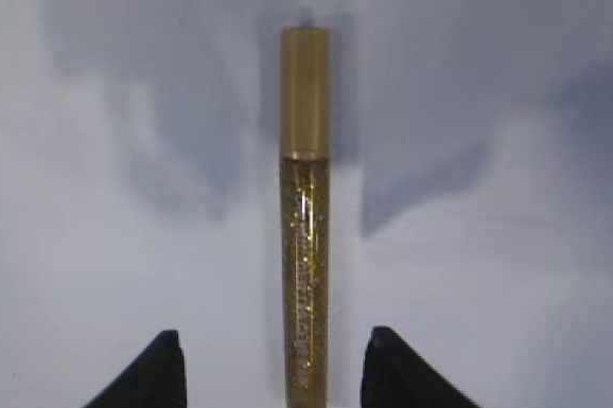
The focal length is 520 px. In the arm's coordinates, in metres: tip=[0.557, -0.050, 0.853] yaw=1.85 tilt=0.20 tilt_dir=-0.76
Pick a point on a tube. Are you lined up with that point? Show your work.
Tube: at (304, 223)
Where the gripper would land: (290, 257)
Offset right in the image: about 0.004 m
Offset up in the image: about 0.010 m
Image right, in the arm's axes = (cos(yaw), sin(yaw)) = (cos(1.85), sin(1.85)) = (-0.276, 0.961)
Image up, in the arm's axes = (-sin(yaw), cos(yaw)) = (-0.961, -0.276)
Move = offset right * image right + offset up * image up = 0.004 * (-0.276, 0.961) + 0.010 * (-0.961, -0.276) = (-0.011, 0.001) m
Target = tip + move = (0.557, -0.050) + (-0.011, 0.001) = (0.546, -0.049) m
Distance to move = sqrt((-0.011)^2 + 0.001^2) = 0.011 m
Lined up (within 0.02 m)? 0.011 < 0.02, so yes
